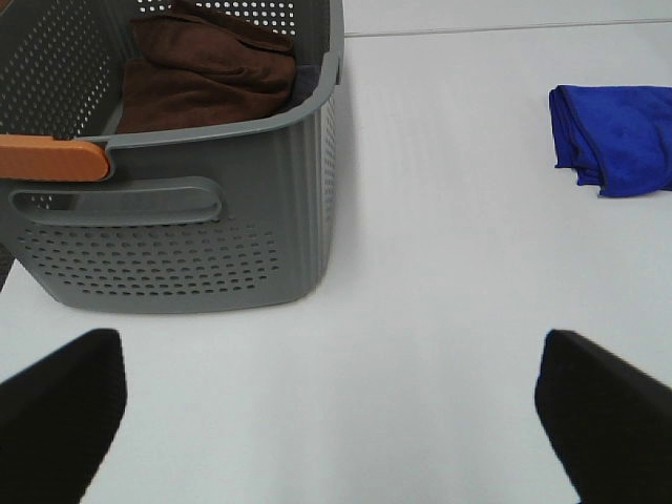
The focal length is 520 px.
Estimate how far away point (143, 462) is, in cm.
34.3
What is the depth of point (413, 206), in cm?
47.5
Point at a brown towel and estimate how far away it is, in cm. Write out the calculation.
Location: (205, 67)
Opposite edges: (123, 69), (293, 54)
Size in pixels = √((293 - 123)² + (69 - 54)²) = 171 px
Actual size ≈ 18.3 cm
Distance from the camera = focal length · actual size / size in pixels = 520 · 18.3 / 171 = 55.6 cm
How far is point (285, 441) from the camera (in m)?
0.347
